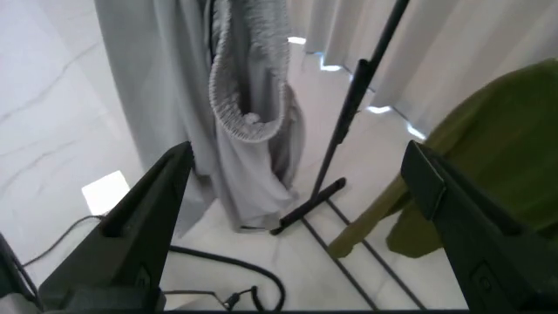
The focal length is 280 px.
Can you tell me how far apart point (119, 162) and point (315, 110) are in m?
0.98

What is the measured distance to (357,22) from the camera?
1.41 m

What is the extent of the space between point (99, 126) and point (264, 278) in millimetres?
1029

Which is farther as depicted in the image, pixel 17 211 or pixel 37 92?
pixel 37 92

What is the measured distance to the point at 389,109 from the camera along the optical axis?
1.52 meters

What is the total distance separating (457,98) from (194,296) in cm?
124.7

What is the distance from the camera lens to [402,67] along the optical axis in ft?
4.25

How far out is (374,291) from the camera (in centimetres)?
105.2

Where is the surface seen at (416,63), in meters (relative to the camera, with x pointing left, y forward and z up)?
(-0.638, 1.261, 0.420)

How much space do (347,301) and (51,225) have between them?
1.15 metres

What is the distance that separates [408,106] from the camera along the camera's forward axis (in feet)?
4.70

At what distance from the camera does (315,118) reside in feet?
4.86

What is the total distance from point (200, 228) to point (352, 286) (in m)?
0.63

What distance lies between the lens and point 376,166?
133.9 cm

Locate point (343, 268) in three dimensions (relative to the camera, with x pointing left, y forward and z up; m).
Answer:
(-0.266, 1.086, -0.437)

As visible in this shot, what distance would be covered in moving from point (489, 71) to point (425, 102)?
32.3cm

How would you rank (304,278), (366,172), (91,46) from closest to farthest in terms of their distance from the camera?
(304,278)
(366,172)
(91,46)

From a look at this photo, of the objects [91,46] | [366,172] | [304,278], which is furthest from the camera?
[91,46]

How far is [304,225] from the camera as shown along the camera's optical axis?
1171 millimetres

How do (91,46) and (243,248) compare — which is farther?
(91,46)

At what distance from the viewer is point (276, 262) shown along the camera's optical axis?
1.08 metres

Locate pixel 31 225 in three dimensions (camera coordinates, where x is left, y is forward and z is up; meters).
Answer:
(0.920, 1.043, -0.263)

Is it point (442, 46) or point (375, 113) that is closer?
point (442, 46)
